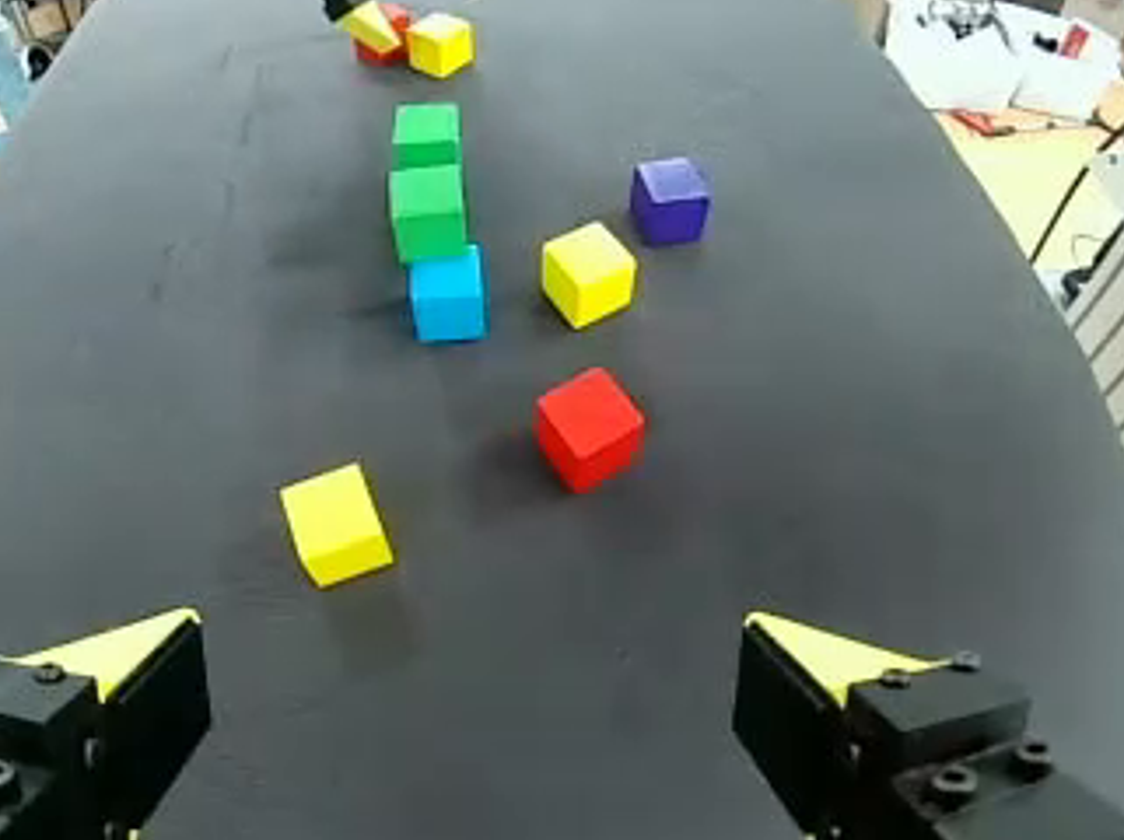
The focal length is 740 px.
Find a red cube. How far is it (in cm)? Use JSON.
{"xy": [586, 418], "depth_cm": 27.0}
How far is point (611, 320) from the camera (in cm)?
33.5
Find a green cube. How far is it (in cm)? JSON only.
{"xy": [421, 197], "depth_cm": 30.5}
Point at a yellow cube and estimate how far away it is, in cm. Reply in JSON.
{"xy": [330, 512], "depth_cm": 25.4}
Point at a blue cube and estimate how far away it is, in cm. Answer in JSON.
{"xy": [446, 285], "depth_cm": 31.2}
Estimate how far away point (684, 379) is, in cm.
31.3
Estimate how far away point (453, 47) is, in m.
0.449
